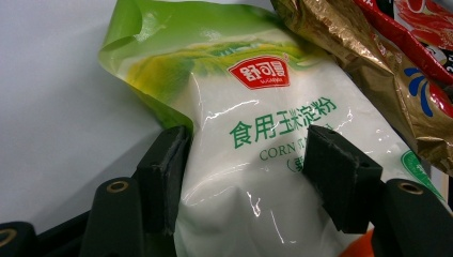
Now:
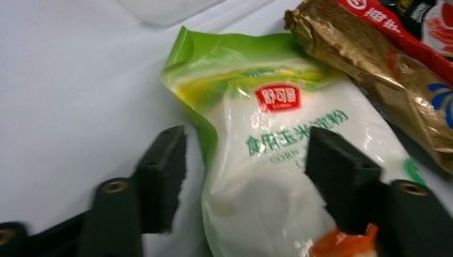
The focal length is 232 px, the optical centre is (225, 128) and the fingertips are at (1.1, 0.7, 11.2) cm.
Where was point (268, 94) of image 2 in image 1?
[248, 71]
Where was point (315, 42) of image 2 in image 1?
[301, 15]
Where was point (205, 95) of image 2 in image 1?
[167, 77]
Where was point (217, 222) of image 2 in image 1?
[193, 242]
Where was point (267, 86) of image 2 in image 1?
[246, 61]
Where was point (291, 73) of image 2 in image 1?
[271, 46]
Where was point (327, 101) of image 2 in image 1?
[311, 84]
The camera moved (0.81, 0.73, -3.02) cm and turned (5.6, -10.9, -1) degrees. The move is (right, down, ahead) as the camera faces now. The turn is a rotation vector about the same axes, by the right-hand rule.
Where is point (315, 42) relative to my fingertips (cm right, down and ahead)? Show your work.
In image 1: (301, 15)
Lens distortion: small
Corrected for the turn = (301, 15) rotated by (-5.6, 10.9, 1) degrees = (351, 35)
Shift in x = 351 - 315 = 36 px
Pixels from centre = 351 - 225 = 126 px
Depth = (focal length · move right - pixels from centre · move ahead) / shift = (232 · 0.81 - 126 · (-3.02)) / 36 = (187.92 - (-380.52)) / 36 = 568.44 / 36 = 15.8 cm
Right of the camera = (x - centre x) · depth / focal length = (315 - 225) · 15.8 / 232 = 6.1 cm
Down from the camera = (y - centre y) · depth / focal length = (42 - 128) · 15.8 / 232 = -5.9 cm
Offset = (right, down, depth) - fingertips = (6.1, -5.9, 15.8) - (1.1, 0.7, 11.2) = (5.0, -6.6, 4.6) cm
Would the fingertips close on that exact spot? no
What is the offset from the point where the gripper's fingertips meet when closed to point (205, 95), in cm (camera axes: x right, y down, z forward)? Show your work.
In image 1: (167, 77)
Lens distortion: small
Corrected for the turn = (167, 77) rotated by (-5.6, 10.9, 1) degrees = (214, 101)
Shift in x = 214 - 205 = 9 px, too small to triangulate
Estimated depth ≈ 13.2 cm
Right of the camera = (x - centre x) · depth / focal length = (205 - 225) · 13.2 / 232 = -1.1 cm
Down from the camera = (y - centre y) · depth / focal length = (95 - 128) · 13.2 / 232 = -1.9 cm
Offset = (right, down, depth) - fingertips = (-1.1, -1.9, 13.2) - (1.1, 0.7, 11.2) = (-2.2, -2.6, 2.0) cm
Would the fingertips close on that exact spot? no
